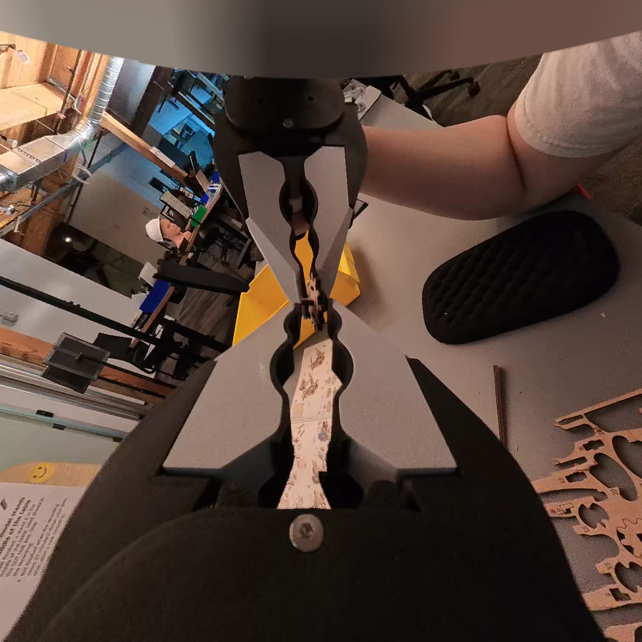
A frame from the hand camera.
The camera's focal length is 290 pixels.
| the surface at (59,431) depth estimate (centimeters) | 325.3 |
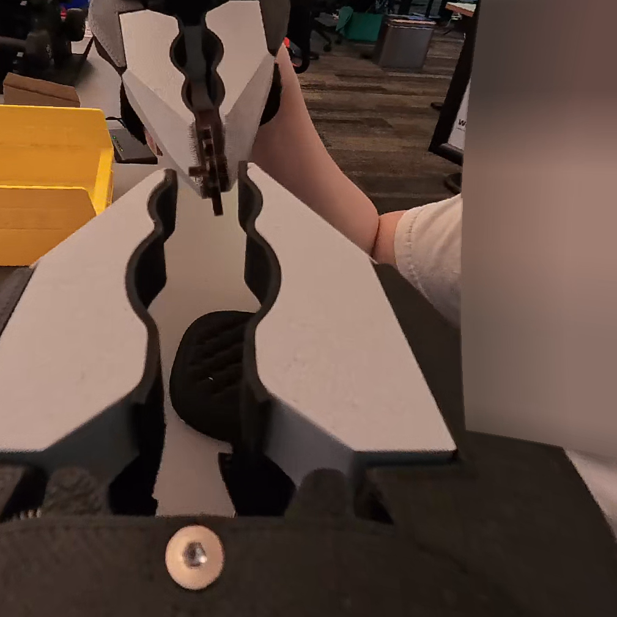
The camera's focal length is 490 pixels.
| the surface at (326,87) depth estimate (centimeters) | 347.3 |
